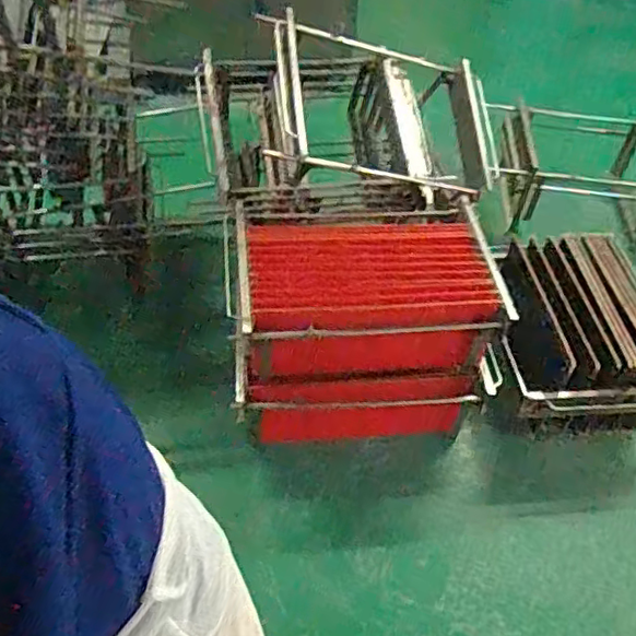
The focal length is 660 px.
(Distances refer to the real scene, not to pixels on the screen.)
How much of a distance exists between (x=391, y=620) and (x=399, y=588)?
0.073 metres

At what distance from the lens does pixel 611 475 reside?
1.659 metres

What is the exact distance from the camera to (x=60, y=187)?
5.503ft

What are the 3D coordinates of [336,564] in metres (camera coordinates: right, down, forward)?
(0.040, 0.549, 1.476)

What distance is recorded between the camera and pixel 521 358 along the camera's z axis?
1.608 m

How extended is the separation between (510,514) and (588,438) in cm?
31.4

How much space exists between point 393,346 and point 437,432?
0.865ft

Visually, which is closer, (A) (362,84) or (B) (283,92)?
(B) (283,92)

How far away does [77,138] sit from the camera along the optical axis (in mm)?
1653

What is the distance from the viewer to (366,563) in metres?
1.487

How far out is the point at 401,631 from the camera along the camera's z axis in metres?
1.391

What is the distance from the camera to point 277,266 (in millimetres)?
1541

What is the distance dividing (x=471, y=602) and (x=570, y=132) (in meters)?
1.765

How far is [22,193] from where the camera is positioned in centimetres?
164.0

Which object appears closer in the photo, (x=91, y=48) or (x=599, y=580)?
(x=599, y=580)

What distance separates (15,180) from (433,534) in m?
1.315

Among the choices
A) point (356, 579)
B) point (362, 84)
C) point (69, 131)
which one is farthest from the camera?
point (362, 84)

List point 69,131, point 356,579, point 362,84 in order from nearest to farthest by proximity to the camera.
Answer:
point 356,579
point 69,131
point 362,84

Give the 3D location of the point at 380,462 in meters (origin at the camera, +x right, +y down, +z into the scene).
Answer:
(0.157, 0.362, 1.657)

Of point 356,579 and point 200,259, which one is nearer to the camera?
point 356,579

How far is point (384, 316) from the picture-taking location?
1.440 m

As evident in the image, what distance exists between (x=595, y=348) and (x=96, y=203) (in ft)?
4.274

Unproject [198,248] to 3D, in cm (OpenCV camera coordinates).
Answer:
(-31.2, -18.1, 172.9)
